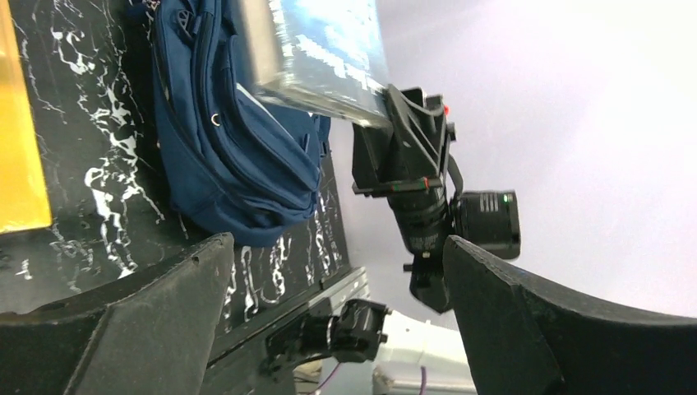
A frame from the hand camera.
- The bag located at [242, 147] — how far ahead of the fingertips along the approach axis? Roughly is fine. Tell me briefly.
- 23 cm.
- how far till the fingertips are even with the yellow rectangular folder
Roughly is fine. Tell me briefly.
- That'd be 9 cm.
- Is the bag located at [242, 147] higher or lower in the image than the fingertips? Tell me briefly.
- In the image, the bag located at [242, 147] appears higher than the fingertips.
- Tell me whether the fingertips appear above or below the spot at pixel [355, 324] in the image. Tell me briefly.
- In the image, the fingertips are above the spot at pixel [355, 324].
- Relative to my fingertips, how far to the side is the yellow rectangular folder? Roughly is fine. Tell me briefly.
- I'd say 25 cm to the left.
